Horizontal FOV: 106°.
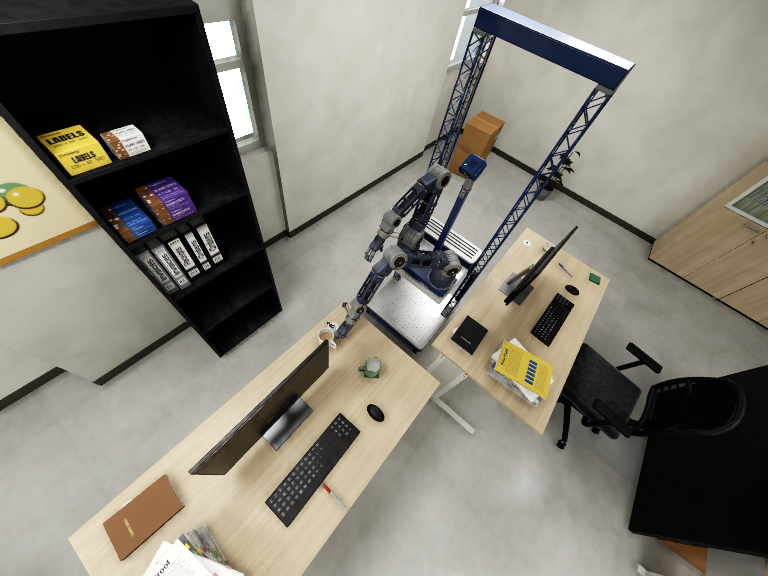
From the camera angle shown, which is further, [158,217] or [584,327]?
[584,327]

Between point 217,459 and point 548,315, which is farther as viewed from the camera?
point 548,315

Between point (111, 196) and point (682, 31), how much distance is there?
4.51 meters

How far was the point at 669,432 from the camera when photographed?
1.52 metres

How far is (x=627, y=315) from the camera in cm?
299.5

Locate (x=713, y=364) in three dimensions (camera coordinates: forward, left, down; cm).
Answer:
(282.8, -320.3, 74.4)

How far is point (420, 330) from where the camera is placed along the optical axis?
7.604 feet

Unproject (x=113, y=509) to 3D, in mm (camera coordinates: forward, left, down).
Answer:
(1094, 1017, 833)

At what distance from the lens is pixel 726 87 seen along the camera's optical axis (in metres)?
2.65

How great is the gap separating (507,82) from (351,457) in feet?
14.68

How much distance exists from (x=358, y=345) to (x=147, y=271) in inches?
39.81

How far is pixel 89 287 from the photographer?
1.48 m

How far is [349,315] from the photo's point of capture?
4.977 ft

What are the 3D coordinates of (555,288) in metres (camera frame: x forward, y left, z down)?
(2.060, -1.214, 0.004)

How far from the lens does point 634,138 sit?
324.1 centimetres

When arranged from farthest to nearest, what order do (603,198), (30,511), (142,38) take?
(603,198) > (30,511) > (142,38)

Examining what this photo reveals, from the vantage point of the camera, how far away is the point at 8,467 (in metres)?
1.64

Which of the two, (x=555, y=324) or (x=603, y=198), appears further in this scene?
(x=603, y=198)

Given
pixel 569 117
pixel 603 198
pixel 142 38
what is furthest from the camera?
pixel 603 198

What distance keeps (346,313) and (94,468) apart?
5.655ft

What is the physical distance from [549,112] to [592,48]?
10.475 feet

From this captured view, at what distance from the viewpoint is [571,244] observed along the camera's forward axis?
3.46 metres

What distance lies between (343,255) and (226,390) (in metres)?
1.48
